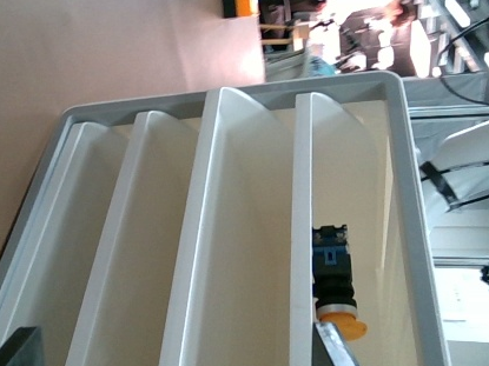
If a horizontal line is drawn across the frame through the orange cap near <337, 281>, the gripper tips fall below it.
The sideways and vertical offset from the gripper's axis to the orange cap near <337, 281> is 10.0 cm to the right and 3.5 cm down.
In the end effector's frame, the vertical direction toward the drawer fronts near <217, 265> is down.
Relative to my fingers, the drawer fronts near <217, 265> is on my right.
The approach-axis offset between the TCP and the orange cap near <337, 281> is 15.3 cm.
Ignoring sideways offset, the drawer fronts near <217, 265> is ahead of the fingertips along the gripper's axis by 15.4 cm.
